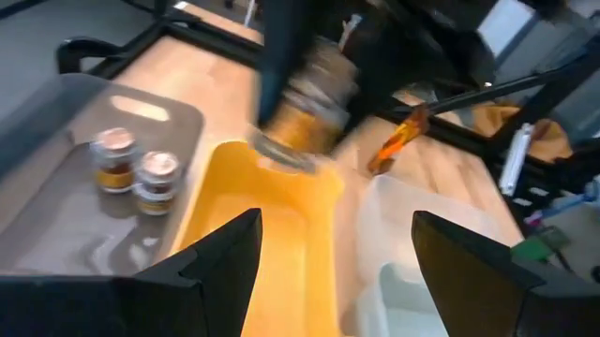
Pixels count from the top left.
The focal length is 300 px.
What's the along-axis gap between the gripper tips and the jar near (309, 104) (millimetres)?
Still 46 millimetres.
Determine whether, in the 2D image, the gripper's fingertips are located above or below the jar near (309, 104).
In the 2D image, the gripper's fingertips are below the jar near (309, 104).
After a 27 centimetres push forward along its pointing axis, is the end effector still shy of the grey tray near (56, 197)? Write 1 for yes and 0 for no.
0
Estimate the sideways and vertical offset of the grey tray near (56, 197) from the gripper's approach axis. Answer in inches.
The gripper should go 9.7 inches to the left and 2.6 inches down.
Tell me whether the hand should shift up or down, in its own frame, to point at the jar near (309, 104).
In the gripper's own frame, the vertical direction toward the jar near (309, 104) is up.
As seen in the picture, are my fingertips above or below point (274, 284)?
In the picture, the fingertips are above point (274, 284).
